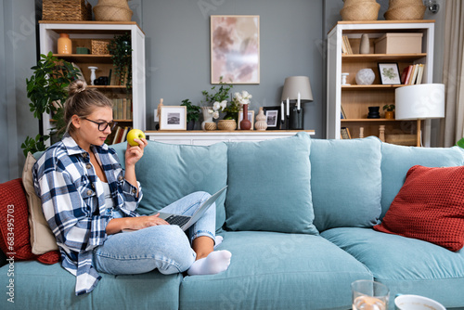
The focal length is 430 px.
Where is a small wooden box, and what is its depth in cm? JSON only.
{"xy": [399, 44], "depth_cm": 358.8}
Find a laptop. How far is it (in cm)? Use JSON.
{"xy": [186, 218], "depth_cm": 180.3}
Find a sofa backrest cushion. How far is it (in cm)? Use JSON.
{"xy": [179, 174], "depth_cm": 207.2}
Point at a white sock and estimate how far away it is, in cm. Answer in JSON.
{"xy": [211, 264], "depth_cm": 164.1}
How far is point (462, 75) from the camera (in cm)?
314.2
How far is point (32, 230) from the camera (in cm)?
163.6
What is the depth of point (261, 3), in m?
3.982
